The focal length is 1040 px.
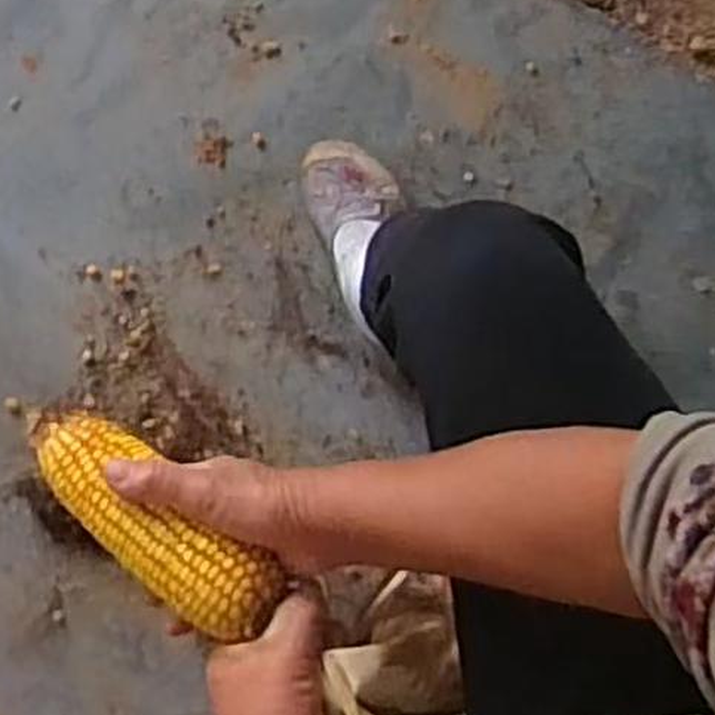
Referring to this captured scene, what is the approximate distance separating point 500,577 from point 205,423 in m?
0.54

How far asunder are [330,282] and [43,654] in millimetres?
420

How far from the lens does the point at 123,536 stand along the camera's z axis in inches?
22.37

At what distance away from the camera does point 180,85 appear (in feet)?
3.38

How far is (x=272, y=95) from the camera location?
1.02 meters

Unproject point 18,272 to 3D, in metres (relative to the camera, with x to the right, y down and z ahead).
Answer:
(-0.335, -0.087, 1.028)

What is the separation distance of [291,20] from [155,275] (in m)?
0.29

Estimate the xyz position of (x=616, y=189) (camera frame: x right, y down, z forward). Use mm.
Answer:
(246, -162, 979)

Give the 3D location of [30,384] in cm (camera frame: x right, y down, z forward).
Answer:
(-31.3, 2.2, 101.4)

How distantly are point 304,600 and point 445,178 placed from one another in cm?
53.7

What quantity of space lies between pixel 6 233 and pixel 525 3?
57.0 centimetres

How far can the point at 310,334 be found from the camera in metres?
0.99

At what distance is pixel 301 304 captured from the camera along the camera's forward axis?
3.262ft

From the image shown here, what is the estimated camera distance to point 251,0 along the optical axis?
1029mm

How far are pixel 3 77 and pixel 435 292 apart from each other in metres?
0.69

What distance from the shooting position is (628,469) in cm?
44.0

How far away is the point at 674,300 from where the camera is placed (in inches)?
37.64

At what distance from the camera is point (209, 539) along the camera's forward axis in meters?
0.56
